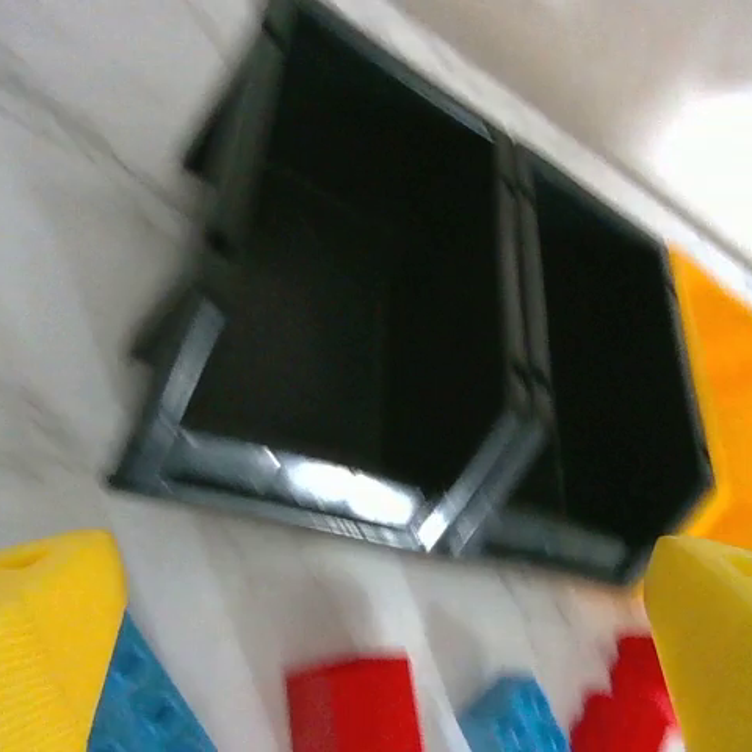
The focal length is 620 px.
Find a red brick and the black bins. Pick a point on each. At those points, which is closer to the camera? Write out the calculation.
Red brick: at (350, 705), depth ≈ 18.8 cm
Black bins: at (350, 345), depth ≈ 27.7 cm
Comparison: 18.8 < 27.7
Closer: red brick
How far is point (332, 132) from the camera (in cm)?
28.1
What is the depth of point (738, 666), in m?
0.07
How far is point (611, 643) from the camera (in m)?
0.31
